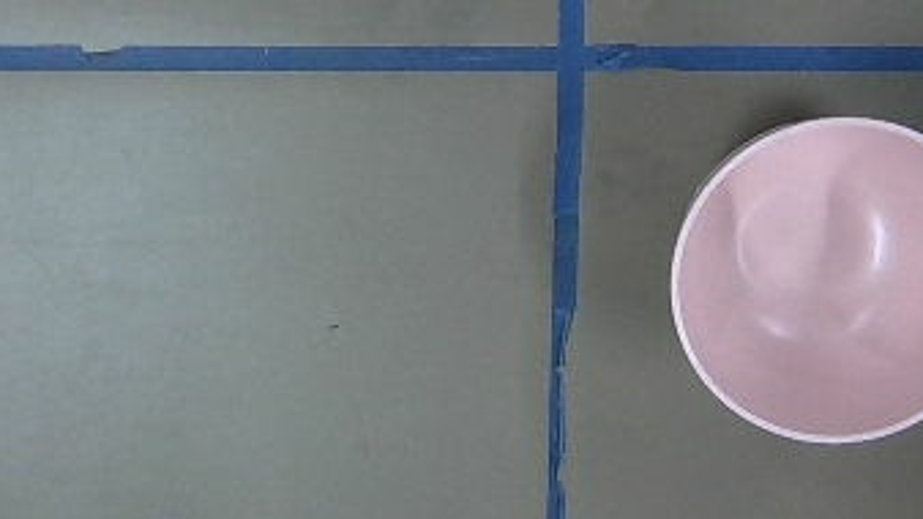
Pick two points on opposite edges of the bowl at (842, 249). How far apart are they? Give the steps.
Actual span ≈ 12.0 cm
Edge pixels: (841, 118), (841, 441)
Span in pixels = 441 − 118 = 323 px
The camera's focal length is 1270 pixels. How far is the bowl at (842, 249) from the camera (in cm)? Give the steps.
Distance from the camera = focal length × actual span ÷ span in pixels = 1270 × 12.0 ÷ 323 = 47.2 cm
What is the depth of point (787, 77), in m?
0.492
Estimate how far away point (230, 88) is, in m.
0.493
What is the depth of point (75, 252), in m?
0.504
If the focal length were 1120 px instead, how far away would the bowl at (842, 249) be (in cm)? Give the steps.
Distance from the camera = focal length × actual span ÷ span in pixels = 1120 × 12.0 ÷ 323 = 41.6 cm
